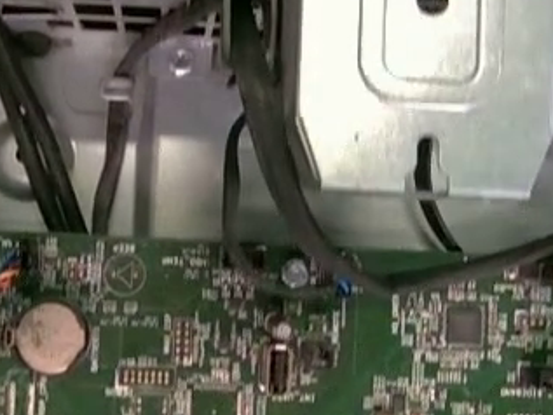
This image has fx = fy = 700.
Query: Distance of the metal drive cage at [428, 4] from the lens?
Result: around 0.133m
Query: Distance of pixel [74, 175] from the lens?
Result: around 0.215m
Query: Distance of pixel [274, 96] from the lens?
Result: around 0.137m
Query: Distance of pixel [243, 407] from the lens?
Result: around 0.203m
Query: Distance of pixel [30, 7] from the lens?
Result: around 0.188m
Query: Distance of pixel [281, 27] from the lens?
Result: around 0.145m
